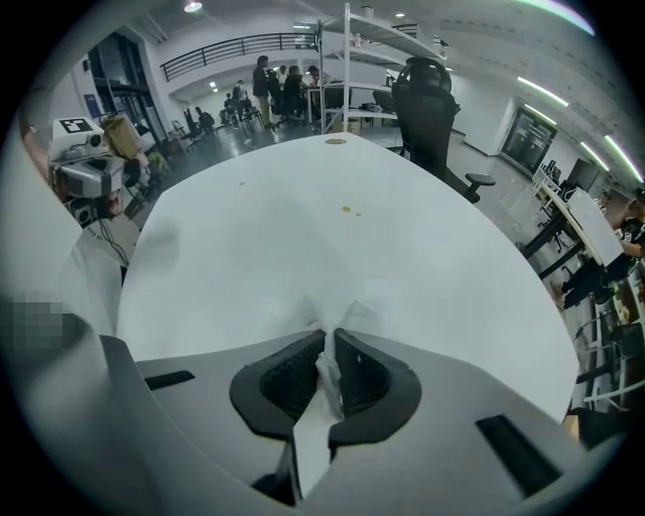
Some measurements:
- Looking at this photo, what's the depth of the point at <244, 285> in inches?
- 5.2 in.
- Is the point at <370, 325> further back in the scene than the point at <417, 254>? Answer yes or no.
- No.
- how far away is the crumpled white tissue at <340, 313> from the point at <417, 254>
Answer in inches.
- 3.9 in.
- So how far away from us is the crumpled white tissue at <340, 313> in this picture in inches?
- 4.7 in.
